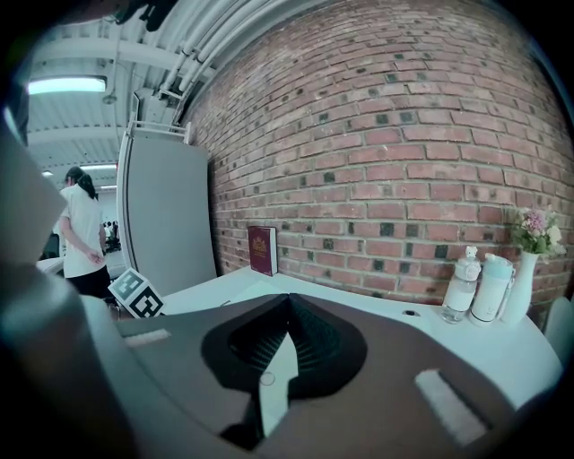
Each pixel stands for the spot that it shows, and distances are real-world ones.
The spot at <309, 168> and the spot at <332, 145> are 11 cm apart.
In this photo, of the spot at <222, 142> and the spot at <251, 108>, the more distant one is the spot at <222, 142>.
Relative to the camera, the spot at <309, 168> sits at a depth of 47 cm.
